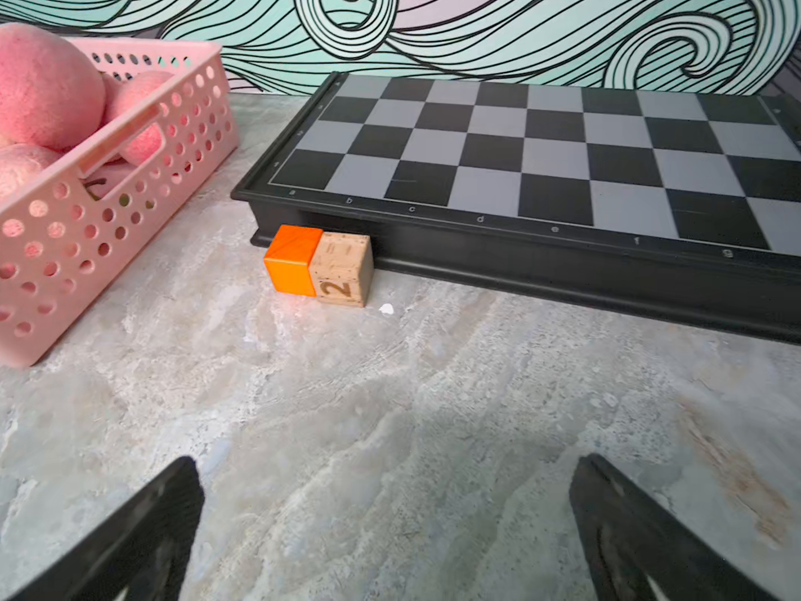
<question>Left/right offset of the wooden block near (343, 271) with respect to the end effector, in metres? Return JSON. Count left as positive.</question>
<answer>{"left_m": 0.020}</answer>
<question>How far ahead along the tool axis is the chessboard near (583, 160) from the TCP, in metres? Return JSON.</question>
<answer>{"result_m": 0.176}</answer>
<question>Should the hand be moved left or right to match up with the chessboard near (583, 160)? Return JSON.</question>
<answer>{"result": "right"}</answer>
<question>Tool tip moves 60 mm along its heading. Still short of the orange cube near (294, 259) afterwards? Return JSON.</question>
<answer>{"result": true}</answer>
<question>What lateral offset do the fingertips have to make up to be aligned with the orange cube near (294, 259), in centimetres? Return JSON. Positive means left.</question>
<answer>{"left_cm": 4.9}</answer>
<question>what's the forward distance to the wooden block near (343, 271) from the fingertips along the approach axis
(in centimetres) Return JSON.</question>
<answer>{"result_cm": 12.3}</answer>
